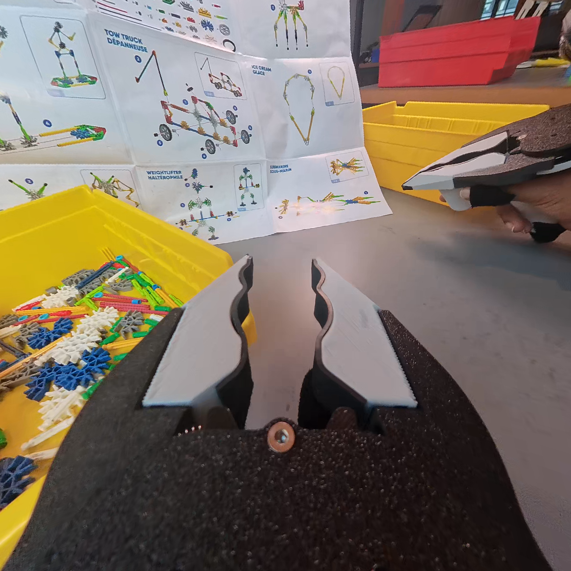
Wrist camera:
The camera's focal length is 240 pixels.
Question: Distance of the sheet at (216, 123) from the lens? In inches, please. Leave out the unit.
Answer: 13.3

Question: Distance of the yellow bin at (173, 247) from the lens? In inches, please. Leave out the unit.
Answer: 8.2

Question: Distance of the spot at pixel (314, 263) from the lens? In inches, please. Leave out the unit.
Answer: 5.1

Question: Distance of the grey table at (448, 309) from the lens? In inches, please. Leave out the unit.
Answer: 9.1

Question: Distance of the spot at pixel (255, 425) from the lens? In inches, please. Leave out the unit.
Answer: 6.7

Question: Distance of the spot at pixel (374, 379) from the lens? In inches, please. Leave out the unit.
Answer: 2.7

